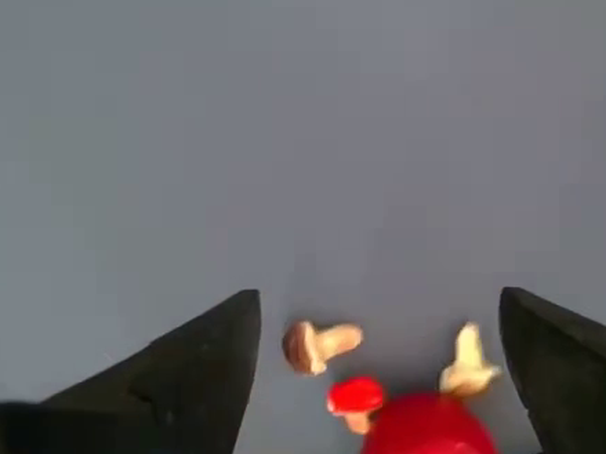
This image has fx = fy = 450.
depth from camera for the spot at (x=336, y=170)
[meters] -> 0.22 m
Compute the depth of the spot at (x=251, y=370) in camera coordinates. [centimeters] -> 10 cm
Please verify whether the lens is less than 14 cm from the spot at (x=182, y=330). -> Yes
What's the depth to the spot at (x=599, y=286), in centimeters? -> 22 cm
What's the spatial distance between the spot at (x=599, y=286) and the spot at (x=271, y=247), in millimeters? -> 170 mm
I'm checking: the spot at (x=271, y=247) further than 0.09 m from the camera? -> Yes
